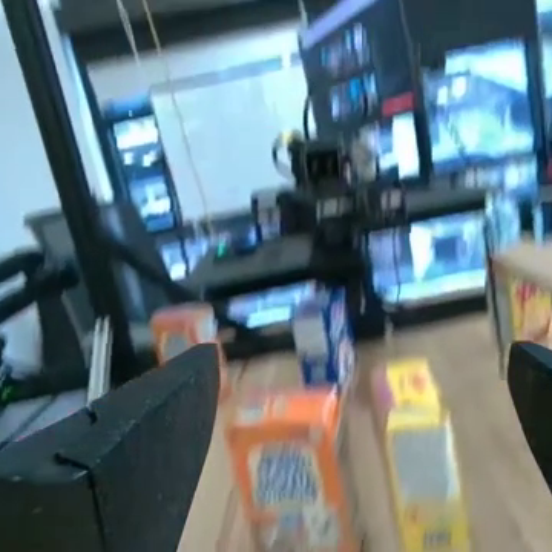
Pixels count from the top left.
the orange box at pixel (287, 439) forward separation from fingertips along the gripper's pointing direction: 0.172 m
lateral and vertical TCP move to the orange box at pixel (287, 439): left by 0.034 m and down by 0.159 m
